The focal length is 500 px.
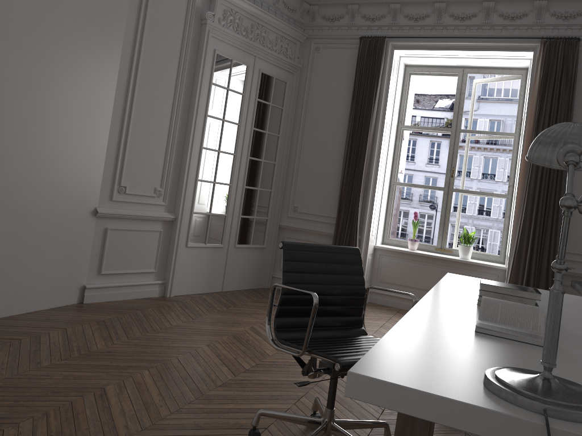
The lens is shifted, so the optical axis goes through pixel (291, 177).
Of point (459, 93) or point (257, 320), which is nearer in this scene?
point (257, 320)

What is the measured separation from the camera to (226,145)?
537 centimetres

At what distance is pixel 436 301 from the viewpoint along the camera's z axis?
7.51ft

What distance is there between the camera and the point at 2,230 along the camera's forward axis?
350 cm

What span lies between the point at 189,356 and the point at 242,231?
2453 mm

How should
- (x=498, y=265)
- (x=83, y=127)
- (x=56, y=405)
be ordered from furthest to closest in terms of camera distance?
(x=498, y=265) > (x=83, y=127) > (x=56, y=405)

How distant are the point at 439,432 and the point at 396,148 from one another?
13.7 feet

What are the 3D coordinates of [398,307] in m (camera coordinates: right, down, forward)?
(1.26, 1.54, 5.93)

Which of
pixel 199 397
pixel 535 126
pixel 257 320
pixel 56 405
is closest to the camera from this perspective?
pixel 56 405

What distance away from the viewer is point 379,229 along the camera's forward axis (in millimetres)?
6165

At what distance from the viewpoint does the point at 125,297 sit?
15.0ft

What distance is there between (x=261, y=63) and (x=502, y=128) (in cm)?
499

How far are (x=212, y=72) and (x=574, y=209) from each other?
4.43 m

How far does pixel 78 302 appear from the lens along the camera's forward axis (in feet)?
13.9

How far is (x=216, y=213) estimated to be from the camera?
533cm

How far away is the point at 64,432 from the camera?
215cm

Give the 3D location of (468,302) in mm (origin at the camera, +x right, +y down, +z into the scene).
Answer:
(838, 596, 2379)

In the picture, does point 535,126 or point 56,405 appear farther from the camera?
point 535,126

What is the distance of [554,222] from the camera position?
4983 mm

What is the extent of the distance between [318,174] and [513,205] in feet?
7.31

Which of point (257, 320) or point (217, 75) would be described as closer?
point (257, 320)

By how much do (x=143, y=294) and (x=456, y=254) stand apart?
363 cm

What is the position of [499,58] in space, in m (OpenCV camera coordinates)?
(2.39, -1.37, 5.76)
